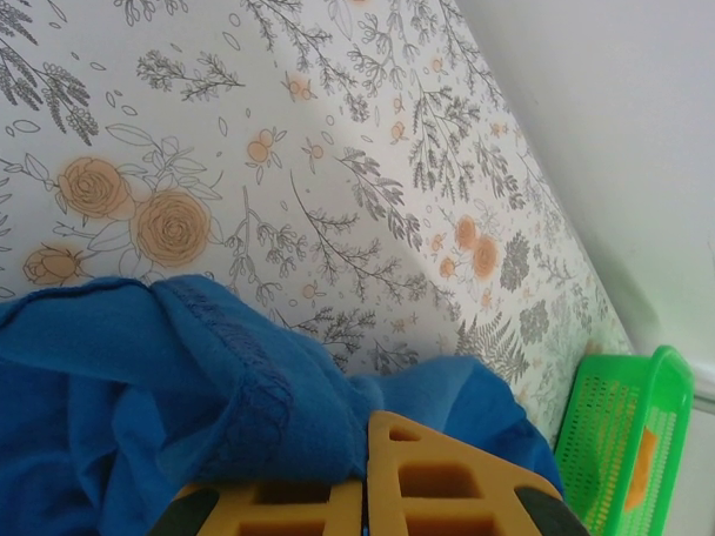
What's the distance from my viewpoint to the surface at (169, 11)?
Estimated at 0.222 m.
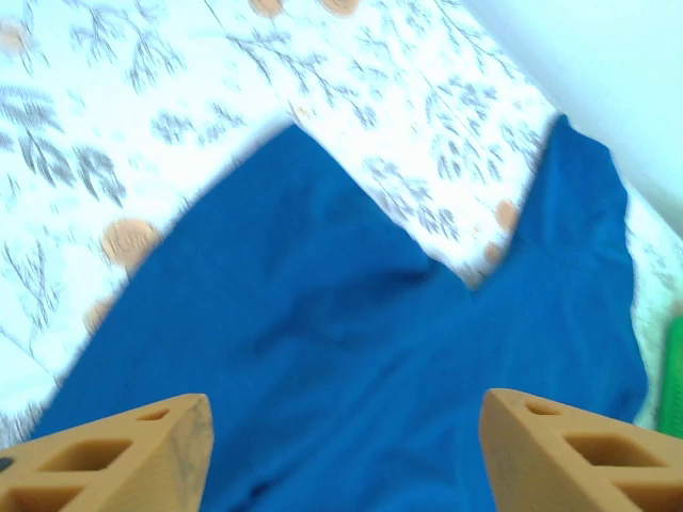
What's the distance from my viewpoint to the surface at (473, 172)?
Estimated at 0.344 m.
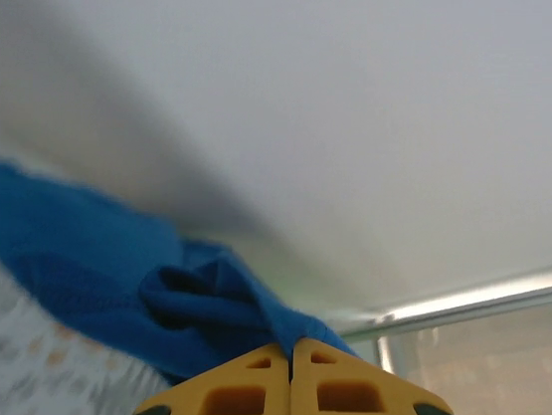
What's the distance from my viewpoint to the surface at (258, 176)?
Estimated at 0.508 m.
